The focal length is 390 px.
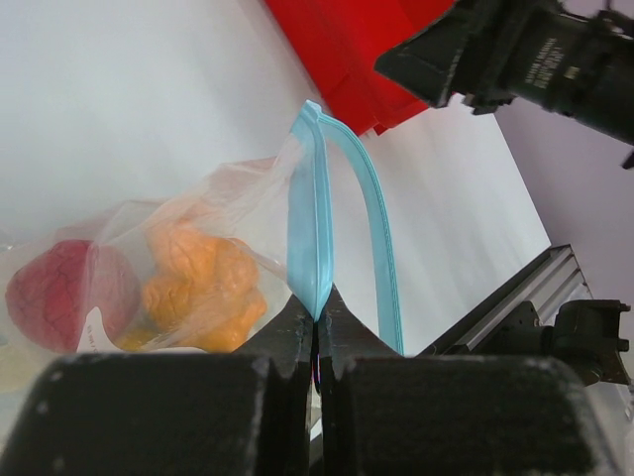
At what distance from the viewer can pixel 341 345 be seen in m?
0.084

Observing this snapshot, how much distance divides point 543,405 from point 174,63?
0.403 metres

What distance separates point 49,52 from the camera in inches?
11.80

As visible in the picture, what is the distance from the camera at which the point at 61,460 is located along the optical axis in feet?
0.094

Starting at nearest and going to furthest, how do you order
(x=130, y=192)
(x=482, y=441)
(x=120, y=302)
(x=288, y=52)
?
1. (x=482, y=441)
2. (x=120, y=302)
3. (x=130, y=192)
4. (x=288, y=52)

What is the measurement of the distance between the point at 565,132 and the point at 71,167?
2.362 ft

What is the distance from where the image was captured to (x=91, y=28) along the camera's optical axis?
323mm

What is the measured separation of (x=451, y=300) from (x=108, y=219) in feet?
1.306

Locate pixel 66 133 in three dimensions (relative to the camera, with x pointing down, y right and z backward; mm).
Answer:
(-81, -196, -292)

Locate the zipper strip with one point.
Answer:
[312,227]

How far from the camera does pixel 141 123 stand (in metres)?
0.327

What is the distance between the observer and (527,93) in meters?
0.270

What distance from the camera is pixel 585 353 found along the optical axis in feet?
1.371

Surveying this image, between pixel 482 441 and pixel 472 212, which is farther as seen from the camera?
pixel 472 212

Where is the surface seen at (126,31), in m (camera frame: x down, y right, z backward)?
(-0.184, -0.175, -0.340)

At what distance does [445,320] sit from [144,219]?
1.192 ft

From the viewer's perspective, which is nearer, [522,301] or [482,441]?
[482,441]

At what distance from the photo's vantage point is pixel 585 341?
0.419 meters
